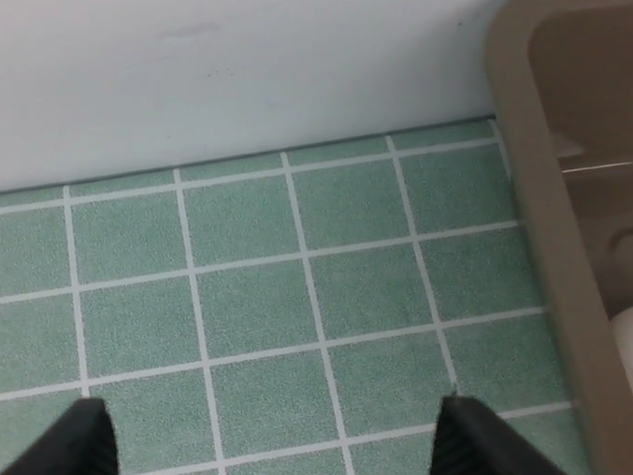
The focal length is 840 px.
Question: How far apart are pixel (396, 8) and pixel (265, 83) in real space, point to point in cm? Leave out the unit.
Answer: 5.9

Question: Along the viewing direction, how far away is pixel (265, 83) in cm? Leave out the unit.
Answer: 33.3

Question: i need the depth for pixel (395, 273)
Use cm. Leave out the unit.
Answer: 35.9

